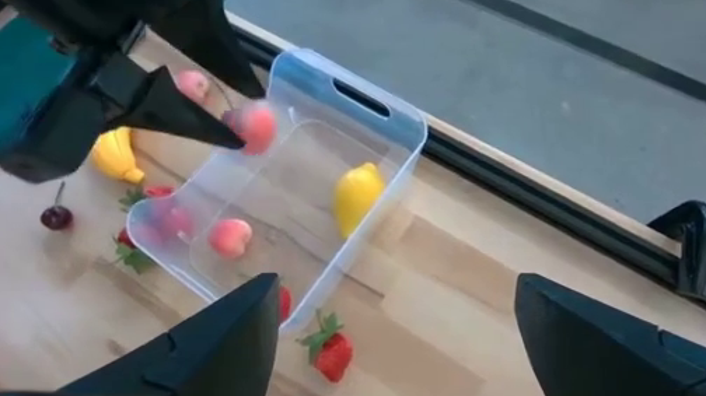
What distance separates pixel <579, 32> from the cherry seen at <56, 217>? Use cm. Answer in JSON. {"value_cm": 157.3}
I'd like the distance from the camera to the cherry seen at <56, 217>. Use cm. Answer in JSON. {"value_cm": 38.5}
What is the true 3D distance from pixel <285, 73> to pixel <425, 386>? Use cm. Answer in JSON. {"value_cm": 27.0}
